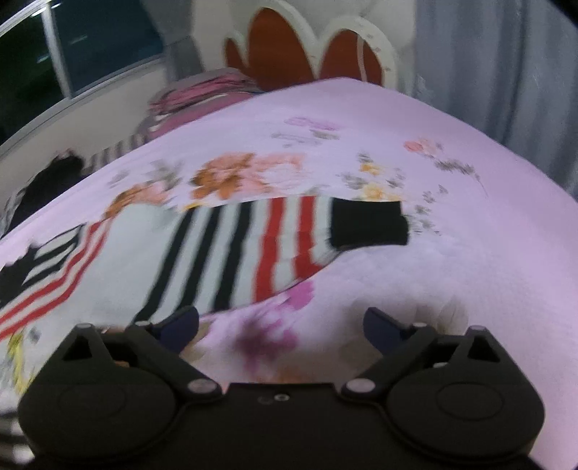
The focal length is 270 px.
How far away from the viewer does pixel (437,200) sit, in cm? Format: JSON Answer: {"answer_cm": 26.8}
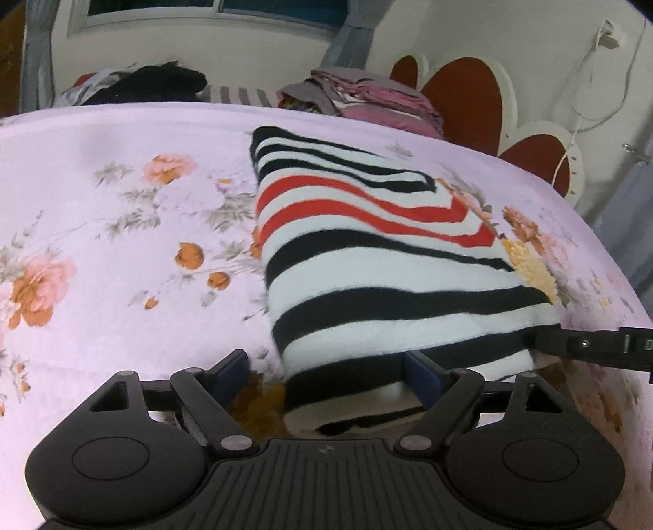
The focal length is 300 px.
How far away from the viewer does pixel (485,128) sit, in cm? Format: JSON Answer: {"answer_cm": 104.1}
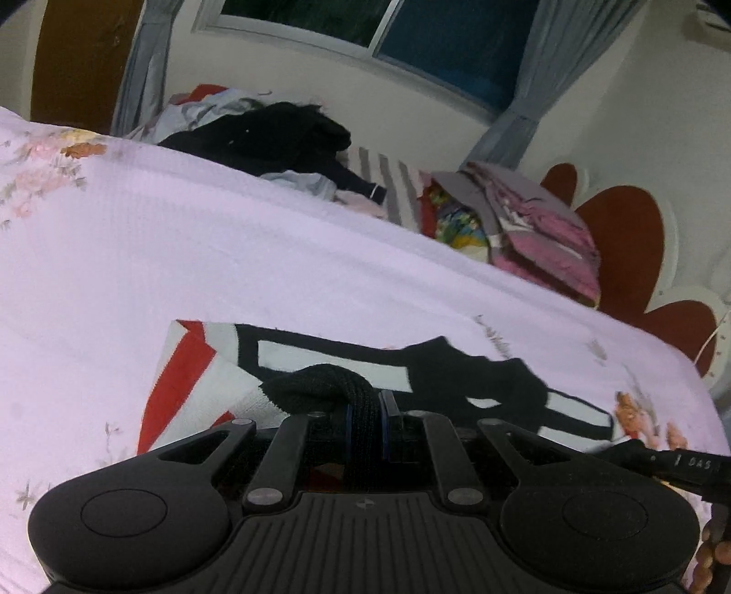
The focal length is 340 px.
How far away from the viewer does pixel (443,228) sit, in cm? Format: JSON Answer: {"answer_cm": 113.0}
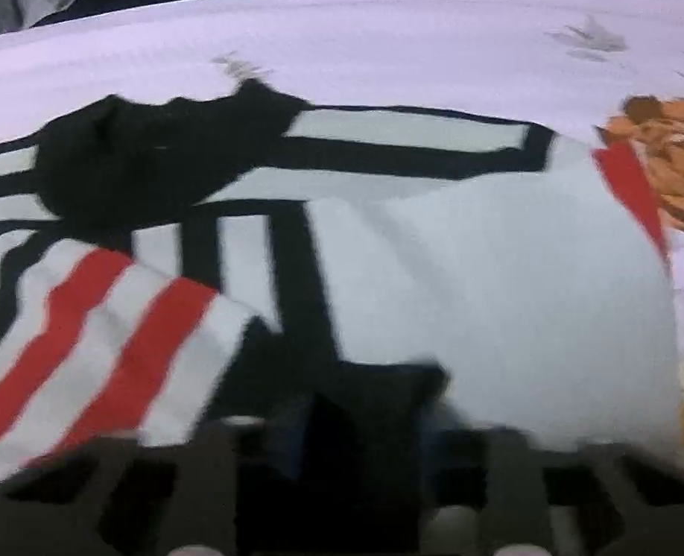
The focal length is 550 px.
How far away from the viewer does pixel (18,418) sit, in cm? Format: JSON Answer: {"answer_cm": 15.2}
